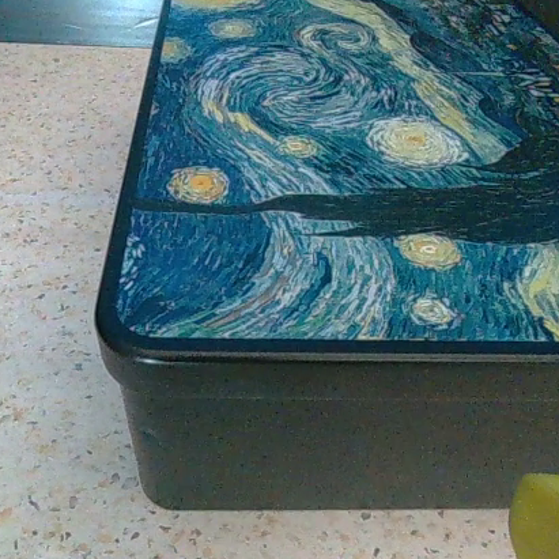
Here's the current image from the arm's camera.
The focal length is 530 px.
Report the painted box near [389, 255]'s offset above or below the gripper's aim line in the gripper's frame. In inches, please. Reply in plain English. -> The up/down move of the end effector in its own frame that lines it up with the painted box near [389, 255] is 1.0 inches up.
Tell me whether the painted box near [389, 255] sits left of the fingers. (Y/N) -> N
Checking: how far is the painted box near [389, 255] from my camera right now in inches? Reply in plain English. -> The depth of the painted box near [389, 255] is 5.1 inches.
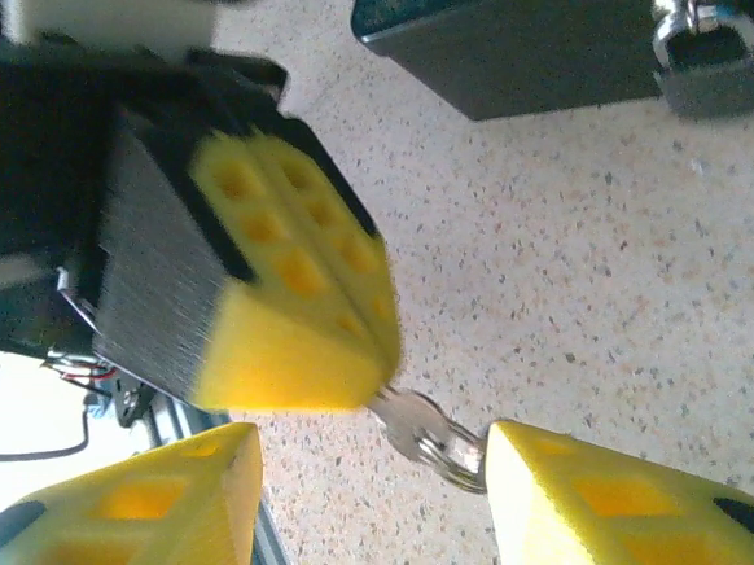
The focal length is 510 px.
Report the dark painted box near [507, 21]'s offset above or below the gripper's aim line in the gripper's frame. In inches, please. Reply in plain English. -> The up/down move of the end effector in its own frame that lines it up with the dark painted box near [507, 21] is 2.7 inches up.
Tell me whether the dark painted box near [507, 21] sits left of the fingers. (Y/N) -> N
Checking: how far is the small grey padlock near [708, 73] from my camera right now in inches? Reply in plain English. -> The depth of the small grey padlock near [708, 73] is 6.2 inches.
